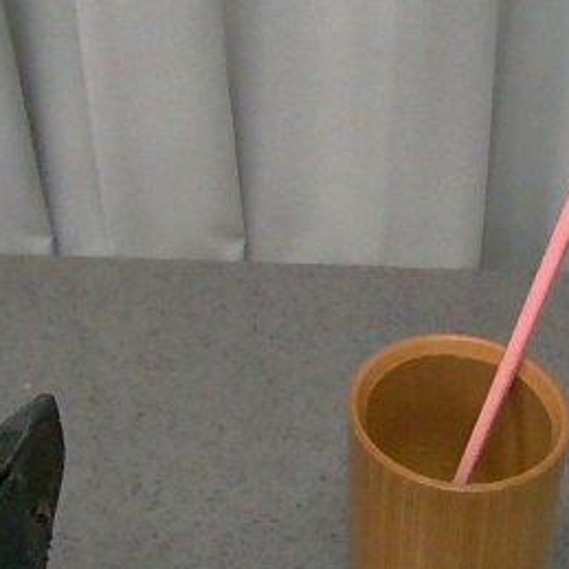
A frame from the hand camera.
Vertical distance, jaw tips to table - 0.282 meters
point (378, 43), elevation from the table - 0.167 meters
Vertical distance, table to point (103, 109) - 0.124 meters
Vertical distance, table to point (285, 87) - 0.128 meters
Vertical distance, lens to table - 0.353 meters
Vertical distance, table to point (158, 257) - 0.000 meters
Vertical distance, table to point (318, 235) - 0.015 meters
